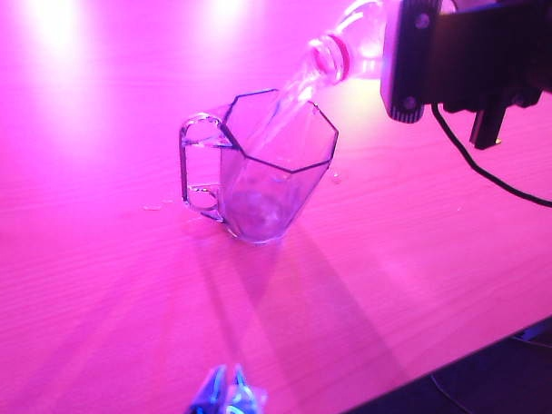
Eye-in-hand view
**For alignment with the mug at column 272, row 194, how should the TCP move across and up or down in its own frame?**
Right 0.4 in; down 1.8 in.

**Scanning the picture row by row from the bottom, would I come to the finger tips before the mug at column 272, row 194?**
Yes.

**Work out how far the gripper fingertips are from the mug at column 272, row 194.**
Roughly 7.9 in.

